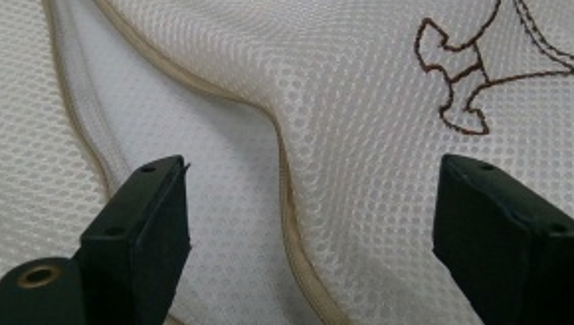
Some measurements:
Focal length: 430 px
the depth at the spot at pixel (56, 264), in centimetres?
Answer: Looks like 6.5 centimetres.
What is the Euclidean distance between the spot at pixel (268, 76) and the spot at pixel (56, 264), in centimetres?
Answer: Close to 9.0 centimetres.
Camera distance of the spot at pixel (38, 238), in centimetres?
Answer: Roughly 12.5 centimetres from the viewpoint.
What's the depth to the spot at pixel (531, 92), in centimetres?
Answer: Depth: 16.9 centimetres.
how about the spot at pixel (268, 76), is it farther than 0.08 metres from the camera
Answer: Yes
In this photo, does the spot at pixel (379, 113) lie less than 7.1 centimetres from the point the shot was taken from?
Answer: No
